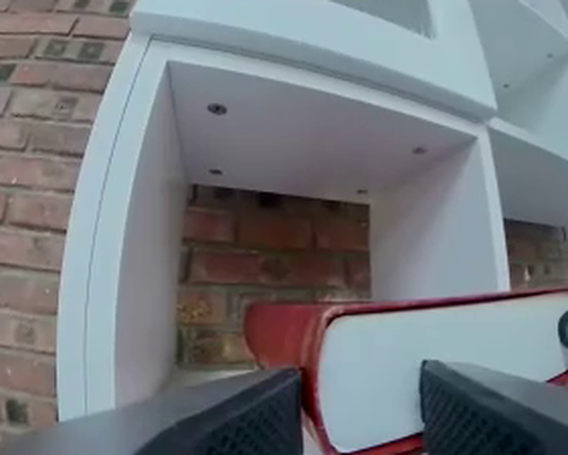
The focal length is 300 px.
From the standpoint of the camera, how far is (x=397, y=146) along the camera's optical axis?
0.26 meters

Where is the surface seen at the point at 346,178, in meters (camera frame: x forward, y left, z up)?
(0.348, -0.072, 0.058)

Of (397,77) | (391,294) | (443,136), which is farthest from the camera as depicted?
(391,294)

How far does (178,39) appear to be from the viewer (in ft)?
0.60

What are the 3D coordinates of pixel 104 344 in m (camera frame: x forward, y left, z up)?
(0.142, 0.090, -0.056)

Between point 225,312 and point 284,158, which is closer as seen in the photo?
point 284,158

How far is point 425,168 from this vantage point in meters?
0.30

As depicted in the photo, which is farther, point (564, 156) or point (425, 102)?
point (564, 156)

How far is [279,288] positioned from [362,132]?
0.29 meters

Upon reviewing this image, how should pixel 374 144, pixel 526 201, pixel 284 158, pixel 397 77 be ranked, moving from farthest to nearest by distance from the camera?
pixel 526 201 → pixel 284 158 → pixel 374 144 → pixel 397 77

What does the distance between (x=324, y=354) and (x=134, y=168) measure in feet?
0.45

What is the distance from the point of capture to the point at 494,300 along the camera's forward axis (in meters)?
0.10

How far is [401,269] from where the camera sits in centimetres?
33.9

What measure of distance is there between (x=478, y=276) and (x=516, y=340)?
0.434ft

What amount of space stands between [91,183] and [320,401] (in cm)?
15.3

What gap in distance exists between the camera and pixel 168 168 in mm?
257

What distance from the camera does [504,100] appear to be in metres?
0.57

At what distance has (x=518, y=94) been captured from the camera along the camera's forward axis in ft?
1.74

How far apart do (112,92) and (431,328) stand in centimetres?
20.8

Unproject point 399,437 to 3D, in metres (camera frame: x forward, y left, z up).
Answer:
(0.091, -0.037, -0.076)

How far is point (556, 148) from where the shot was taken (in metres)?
0.26

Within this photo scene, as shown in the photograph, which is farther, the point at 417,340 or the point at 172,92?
the point at 172,92

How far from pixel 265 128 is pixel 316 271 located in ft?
0.93
